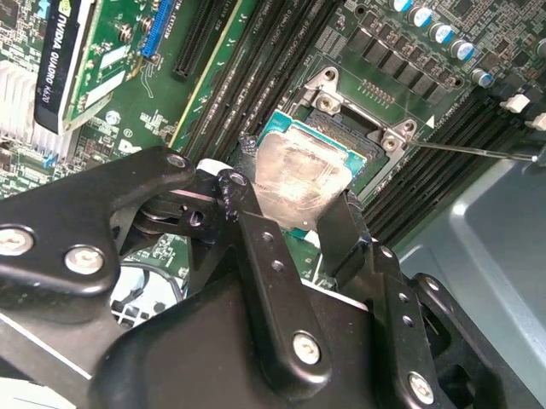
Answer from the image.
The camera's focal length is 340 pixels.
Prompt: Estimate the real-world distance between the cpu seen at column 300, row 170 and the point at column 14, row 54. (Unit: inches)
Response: 6.4 inches

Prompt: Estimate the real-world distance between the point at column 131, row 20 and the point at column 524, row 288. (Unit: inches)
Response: 8.5 inches

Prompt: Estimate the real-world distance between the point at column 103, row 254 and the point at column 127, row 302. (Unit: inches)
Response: 10.4 inches

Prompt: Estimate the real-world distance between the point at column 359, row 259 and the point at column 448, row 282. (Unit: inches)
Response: 4.6 inches

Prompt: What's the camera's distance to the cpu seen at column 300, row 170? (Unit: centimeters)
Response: 14.0 centimeters

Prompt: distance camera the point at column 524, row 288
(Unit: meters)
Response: 0.166 meters

